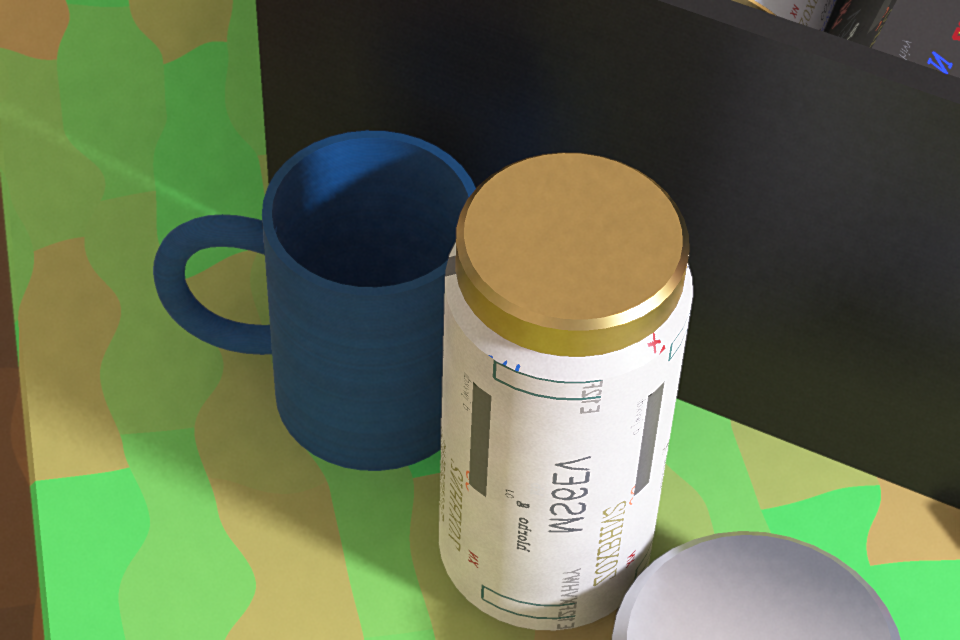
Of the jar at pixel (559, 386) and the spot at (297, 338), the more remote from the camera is the spot at (297, 338).
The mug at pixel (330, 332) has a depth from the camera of 66.3cm.
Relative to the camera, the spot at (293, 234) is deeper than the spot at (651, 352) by 11.8cm.
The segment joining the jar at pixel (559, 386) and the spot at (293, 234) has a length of 15.1cm.
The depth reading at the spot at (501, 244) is 57.8cm.
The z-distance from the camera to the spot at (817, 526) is 70.8cm.
